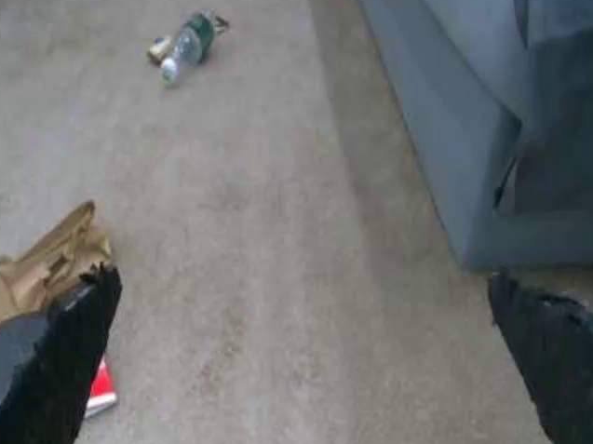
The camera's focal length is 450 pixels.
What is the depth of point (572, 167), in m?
0.422
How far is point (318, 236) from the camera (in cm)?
63.1
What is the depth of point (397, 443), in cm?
45.3
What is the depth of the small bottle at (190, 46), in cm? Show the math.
Actual size ~ 15.5 cm
Endpoints: (169, 84), (207, 17)
Apparent size = sqrt((207 - 169)**2 + (84 - 17)**2) = 77 px
Depth = focal length * actual size / apparent size = 450 * 15.5 / 77 = 90.6 cm
